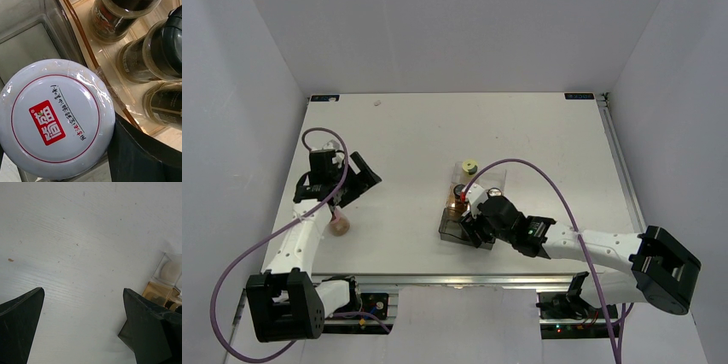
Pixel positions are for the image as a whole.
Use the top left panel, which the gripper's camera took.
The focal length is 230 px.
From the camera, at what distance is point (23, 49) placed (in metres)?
0.207

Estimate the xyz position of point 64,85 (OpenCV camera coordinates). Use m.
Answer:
(-0.013, -0.003, 0.116)

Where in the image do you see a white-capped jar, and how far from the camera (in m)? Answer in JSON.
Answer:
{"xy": [55, 119], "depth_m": 0.115}

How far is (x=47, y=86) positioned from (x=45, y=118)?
0.016 m

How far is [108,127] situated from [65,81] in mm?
33

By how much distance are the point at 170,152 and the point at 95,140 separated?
0.134ft

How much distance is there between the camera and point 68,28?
15.9 cm

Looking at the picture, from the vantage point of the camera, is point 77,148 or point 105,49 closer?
point 77,148

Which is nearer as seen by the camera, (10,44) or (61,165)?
(61,165)

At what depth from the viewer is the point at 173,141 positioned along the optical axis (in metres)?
0.227

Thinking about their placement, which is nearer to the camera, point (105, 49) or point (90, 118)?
point (90, 118)

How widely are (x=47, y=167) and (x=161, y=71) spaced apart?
81 millimetres

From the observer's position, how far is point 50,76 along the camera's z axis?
11.5 cm

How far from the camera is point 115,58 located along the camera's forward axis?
220 millimetres

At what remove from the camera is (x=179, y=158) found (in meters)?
0.078

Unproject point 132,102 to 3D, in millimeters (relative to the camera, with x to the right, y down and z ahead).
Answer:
(39, 11, 223)

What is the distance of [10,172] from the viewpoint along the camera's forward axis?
0.675 feet

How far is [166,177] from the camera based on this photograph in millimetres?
63
